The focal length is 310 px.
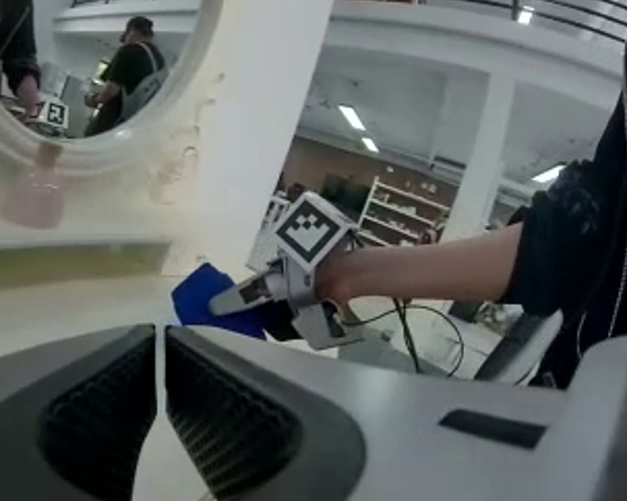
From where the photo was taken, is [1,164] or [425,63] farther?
[425,63]

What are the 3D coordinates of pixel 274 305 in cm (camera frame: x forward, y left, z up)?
(38.8, 4.5, -6.6)

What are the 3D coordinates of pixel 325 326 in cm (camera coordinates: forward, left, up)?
(36.3, -1.5, -8.1)

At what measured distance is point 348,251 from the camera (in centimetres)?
37.3

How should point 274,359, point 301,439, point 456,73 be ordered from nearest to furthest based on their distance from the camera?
point 301,439 → point 274,359 → point 456,73

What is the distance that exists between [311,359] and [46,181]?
35.8 cm

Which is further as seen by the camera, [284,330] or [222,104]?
[222,104]

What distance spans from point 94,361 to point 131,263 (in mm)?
496

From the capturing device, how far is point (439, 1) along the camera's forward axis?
2.619 m

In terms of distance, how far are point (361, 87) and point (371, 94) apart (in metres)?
0.180

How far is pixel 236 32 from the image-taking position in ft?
1.803

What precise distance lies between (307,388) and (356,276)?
0.948ft

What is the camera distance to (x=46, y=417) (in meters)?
0.048

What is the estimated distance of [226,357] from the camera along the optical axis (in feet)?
0.299

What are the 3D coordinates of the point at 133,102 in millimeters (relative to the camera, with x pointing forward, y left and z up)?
(425, 291, 249)

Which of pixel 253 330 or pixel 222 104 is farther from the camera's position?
pixel 222 104

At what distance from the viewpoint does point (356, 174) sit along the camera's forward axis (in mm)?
5751

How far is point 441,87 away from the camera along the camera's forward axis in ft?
10.289

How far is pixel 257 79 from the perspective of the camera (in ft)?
2.335

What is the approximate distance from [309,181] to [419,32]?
11.809ft

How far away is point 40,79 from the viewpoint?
0.255 metres

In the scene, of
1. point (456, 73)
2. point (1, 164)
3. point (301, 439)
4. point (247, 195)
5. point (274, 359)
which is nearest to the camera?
point (301, 439)

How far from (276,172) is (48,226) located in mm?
871
